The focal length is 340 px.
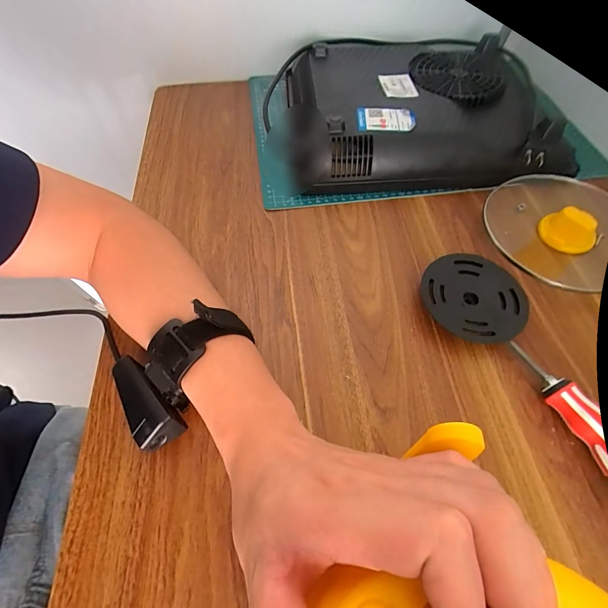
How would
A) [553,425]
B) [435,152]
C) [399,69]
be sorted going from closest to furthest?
[553,425]
[435,152]
[399,69]

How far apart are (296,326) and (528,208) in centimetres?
30.4

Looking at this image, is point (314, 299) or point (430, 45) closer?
point (314, 299)

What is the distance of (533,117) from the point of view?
1.283 ft

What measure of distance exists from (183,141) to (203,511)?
44.0 centimetres

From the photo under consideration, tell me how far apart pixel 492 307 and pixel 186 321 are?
0.877ft

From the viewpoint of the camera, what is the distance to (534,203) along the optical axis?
1.275ft

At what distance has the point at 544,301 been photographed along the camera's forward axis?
0.33 meters

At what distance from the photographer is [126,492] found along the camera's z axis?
9.55 inches

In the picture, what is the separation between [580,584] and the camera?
5.02 inches

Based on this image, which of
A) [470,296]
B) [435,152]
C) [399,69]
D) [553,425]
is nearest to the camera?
[553,425]

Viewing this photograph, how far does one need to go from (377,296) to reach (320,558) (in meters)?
0.24

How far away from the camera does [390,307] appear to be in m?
0.33

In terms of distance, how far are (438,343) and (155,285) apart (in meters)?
0.24

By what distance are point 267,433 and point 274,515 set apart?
0.06 metres

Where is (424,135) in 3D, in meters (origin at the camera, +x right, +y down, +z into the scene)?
(0.135, -0.189, 0.379)

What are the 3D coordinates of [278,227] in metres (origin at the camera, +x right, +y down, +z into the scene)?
(-0.029, -0.085, 0.377)

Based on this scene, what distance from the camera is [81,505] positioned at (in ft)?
0.78

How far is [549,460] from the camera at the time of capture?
259 millimetres

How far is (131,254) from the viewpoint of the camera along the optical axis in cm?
25.8

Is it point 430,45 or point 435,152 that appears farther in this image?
point 430,45

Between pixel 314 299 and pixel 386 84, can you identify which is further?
pixel 386 84

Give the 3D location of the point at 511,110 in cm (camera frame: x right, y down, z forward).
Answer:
(25.2, -23.5, 41.1)
